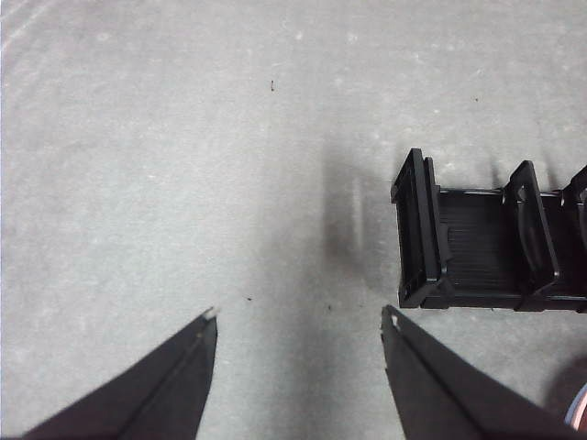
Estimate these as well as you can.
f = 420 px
Input: Which is at a greater distance from the camera, pixel (500, 223) or pixel (459, 74)?
Output: Pixel (459, 74)
Input: Pixel (56, 346) is how far from the camera, in meters?
Output: 0.356 meters
Input: Compute the depth of pixel (366, 378) in camera coordinates. [meters]
Output: 0.350 meters
Input: Please give distance of pixel (210, 304) from pixel (459, 74). [meters]
Output: 0.390 meters
Input: Give me the range from the camera to pixel (210, 304). [meters]
Output: 0.374 meters
Input: Depth reading at pixel (34, 287), in meters?
Output: 0.378 meters
Input: Need depth of pixel (225, 321) from the camera. [meters]
Output: 0.368 meters
Input: Based on this photo, what's the distance between pixel (225, 321) and pixel (366, 378), in meters?
Output: 0.130 meters
